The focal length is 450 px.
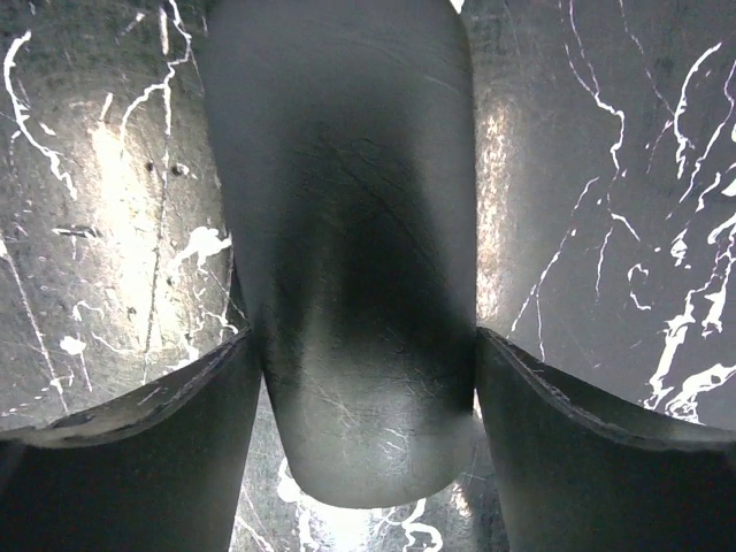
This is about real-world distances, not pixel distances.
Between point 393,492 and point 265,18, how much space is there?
0.140 meters

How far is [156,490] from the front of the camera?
7.2cm

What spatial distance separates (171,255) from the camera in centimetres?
13.6

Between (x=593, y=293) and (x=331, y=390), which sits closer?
(x=331, y=390)

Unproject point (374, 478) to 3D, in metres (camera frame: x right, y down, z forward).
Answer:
(0.001, 0.063, 0.142)

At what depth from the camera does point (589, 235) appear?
158 millimetres

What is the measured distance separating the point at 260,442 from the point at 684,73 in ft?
0.629

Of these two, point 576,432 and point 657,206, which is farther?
point 657,206

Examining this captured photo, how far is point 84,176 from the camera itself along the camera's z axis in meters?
0.122

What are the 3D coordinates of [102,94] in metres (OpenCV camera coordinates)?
(-0.070, -0.048, 0.115)

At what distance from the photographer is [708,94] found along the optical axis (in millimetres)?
143

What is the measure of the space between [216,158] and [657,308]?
17.1 cm

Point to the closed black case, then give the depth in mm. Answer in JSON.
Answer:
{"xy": [345, 208], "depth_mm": 116}

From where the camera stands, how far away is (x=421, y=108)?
0.114 meters

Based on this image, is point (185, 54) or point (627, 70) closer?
point (185, 54)

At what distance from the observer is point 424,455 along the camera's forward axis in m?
0.142

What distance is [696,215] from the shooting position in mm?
162

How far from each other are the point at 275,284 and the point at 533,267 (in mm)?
91
